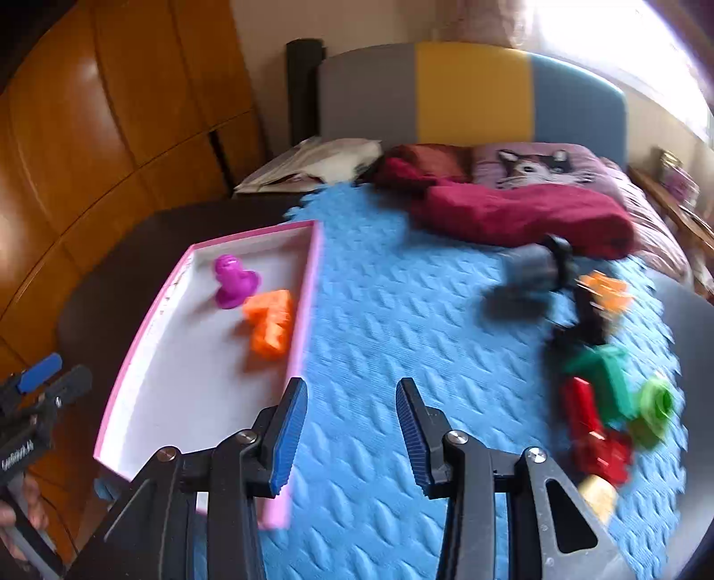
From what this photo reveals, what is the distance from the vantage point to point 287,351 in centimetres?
21.9

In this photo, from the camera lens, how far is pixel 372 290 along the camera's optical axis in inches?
10.20

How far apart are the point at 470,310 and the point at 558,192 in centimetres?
25.0

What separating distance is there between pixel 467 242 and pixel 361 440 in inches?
9.49

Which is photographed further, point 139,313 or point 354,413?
point 139,313

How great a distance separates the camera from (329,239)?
1.070 ft

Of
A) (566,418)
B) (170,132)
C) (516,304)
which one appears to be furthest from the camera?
(170,132)

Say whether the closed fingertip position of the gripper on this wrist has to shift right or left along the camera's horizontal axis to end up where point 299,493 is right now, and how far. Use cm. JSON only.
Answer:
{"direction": "left", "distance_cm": 3.5}

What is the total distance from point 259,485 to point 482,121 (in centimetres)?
94.9

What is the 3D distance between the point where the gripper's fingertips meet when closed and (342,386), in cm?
7.3

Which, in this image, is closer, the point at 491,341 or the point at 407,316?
the point at 491,341

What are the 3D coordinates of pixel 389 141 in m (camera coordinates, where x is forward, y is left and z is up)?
(0.802, -0.132, 0.583)

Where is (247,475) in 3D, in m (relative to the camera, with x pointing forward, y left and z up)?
(0.064, 0.029, -0.047)

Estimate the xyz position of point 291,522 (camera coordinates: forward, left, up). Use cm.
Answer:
(13.5, 3.8, -13.6)

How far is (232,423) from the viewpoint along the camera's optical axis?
0.607ft

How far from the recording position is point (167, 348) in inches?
9.69

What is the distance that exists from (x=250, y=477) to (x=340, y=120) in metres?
1.057

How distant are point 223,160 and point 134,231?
0.591m

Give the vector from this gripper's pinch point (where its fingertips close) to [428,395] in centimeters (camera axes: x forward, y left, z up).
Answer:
(5.5, -5.4, -2.3)

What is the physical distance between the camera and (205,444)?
175mm

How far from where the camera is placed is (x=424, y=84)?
0.621m

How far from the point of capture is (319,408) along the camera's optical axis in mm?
189

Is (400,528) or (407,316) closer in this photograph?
(400,528)

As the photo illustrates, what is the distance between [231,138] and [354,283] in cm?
122.2

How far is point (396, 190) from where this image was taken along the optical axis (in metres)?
0.389

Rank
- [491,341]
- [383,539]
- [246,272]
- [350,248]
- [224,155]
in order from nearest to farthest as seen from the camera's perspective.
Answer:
[383,539] → [491,341] → [246,272] → [350,248] → [224,155]

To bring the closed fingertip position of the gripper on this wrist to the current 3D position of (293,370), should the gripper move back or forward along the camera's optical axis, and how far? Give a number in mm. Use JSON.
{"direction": "forward", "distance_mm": 48}
